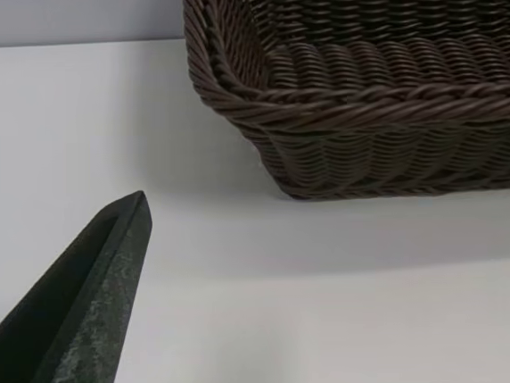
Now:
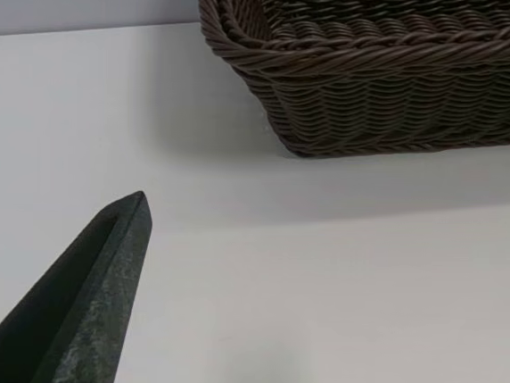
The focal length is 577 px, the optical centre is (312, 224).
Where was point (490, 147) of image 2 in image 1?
[499, 191]
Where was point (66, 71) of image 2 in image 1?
[41, 93]
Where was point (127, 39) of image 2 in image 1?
[107, 57]
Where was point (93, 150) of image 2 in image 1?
[69, 186]
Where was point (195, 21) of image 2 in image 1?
[183, 38]
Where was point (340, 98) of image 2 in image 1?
[342, 148]
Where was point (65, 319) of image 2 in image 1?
on the gripper
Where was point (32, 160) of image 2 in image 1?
[2, 196]
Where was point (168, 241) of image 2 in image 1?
[151, 295]
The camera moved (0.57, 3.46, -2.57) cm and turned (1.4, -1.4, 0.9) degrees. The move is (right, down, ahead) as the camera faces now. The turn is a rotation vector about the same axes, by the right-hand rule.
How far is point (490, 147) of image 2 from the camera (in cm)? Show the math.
Same point in image 1: (499, 191)
Lens distortion: small
Corrected for the turn = (499, 191) rotated by (-1.4, 1.4, -0.9) degrees = (514, 202)
Shift in y = 202 − 147 = 55 px
Pixels from centre = 202 − 224 = -22 px
Depth = (focal length × move down − pixels from centre × move ahead) ÷ shift = (577 × 3.46 − (-22) × (-2.57)) ÷ 55 = (1996.42 − 56.54) ÷ 55 = 1939.88 ÷ 55 = 35.3 cm
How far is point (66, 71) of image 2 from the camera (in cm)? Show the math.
Same point in image 1: (41, 93)
Lens distortion: small
Corrected for the turn = (41, 93) rotated by (-1.4, 1.4, -0.9) degrees = (57, 113)
Shift in y = 113 − 71 = 42 px
Pixels from centre = 113 − 224 = -111 px
Depth = (focal length × move down − pixels from centre × move ahead) ÷ shift = (577 × 3.46 − (-111) × (-2.57)) ÷ 42 = (1996.42 − 285.27) ÷ 42 = 1711.15 ÷ 42 = 40.7 cm
